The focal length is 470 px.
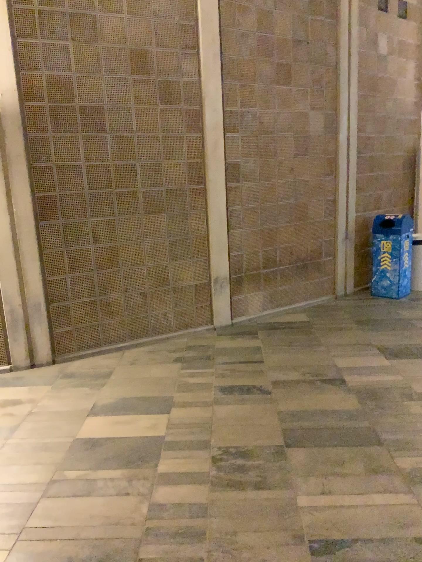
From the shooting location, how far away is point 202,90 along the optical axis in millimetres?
4641

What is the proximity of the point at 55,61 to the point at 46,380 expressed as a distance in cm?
273

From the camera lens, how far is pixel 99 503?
244cm

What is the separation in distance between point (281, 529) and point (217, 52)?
4.21 metres

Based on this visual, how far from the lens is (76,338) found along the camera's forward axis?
4.49 meters

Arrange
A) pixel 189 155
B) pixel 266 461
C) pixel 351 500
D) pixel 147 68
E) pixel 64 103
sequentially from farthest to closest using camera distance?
pixel 189 155 > pixel 147 68 > pixel 64 103 > pixel 266 461 > pixel 351 500

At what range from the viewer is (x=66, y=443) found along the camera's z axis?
3006 millimetres

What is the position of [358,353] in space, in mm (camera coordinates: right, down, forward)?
(1341, 712, 4219)

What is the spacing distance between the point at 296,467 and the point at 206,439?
623mm

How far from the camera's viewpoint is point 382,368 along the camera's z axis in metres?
3.86

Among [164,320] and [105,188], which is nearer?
[105,188]

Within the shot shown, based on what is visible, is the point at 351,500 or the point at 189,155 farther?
the point at 189,155

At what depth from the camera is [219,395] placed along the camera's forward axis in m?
3.59

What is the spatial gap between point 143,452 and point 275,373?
4.78 ft

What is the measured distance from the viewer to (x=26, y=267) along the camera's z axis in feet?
13.6

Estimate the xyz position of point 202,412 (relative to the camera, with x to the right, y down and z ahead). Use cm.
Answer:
(-6, 99, 333)

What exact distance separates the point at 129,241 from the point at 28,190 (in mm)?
1030

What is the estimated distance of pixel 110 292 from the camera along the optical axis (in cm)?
457

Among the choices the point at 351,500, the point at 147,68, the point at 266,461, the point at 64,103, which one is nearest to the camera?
the point at 351,500

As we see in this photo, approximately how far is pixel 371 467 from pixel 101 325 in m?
2.86

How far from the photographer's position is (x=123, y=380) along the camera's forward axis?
3.94m

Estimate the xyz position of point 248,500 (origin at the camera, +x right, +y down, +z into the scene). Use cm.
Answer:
(20, 116, 240)

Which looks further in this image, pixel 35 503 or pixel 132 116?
pixel 132 116
